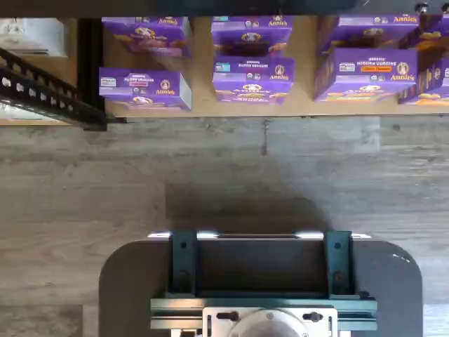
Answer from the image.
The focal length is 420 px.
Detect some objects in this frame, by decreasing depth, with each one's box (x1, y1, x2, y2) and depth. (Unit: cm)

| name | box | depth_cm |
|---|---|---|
| purple macaroni box | [102, 17, 191, 56] | 78.7 |
| white box | [0, 18, 67, 57] | 78.3 |
| purple macaroni box | [317, 14, 419, 54] | 77.3 |
| purple macaroni box | [399, 55, 449, 106] | 77.2 |
| purple macaroni box | [211, 15, 293, 57] | 76.0 |
| purple macaroni box | [99, 67, 192, 110] | 73.2 |
| purple macaroni box | [213, 56, 294, 105] | 73.0 |
| purple macaroni box | [314, 48, 417, 102] | 72.2 |

